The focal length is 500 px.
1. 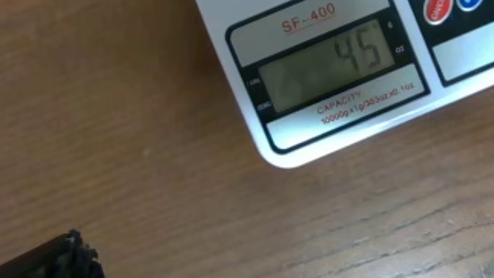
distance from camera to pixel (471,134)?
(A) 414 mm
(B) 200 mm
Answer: B
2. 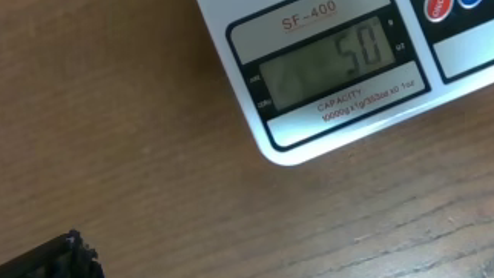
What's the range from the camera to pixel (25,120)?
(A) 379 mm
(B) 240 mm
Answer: B
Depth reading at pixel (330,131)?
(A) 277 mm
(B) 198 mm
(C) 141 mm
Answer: B
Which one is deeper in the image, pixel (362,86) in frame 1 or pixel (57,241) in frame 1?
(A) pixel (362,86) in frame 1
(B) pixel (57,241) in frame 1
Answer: A
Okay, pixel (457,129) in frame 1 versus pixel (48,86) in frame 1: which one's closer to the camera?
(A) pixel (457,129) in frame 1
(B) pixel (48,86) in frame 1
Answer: A
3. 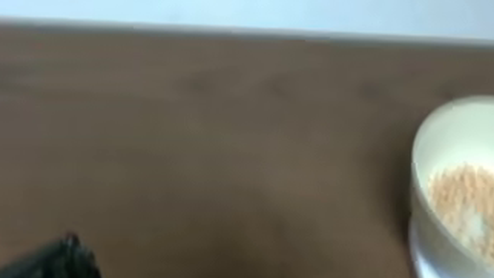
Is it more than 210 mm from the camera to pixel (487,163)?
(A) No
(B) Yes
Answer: B
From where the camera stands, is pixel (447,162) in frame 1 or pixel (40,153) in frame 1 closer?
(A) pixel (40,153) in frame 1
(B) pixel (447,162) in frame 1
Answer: B
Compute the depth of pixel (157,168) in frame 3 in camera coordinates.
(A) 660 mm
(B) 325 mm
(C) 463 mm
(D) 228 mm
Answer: C
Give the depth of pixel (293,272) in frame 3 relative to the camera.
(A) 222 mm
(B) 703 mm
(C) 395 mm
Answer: C
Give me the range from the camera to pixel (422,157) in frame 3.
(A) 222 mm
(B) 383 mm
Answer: B
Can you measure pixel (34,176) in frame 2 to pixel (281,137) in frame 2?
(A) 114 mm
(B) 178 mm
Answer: A
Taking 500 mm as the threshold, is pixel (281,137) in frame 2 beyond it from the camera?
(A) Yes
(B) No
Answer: B
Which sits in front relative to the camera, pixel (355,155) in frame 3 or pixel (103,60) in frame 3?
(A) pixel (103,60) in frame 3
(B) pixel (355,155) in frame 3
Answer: B
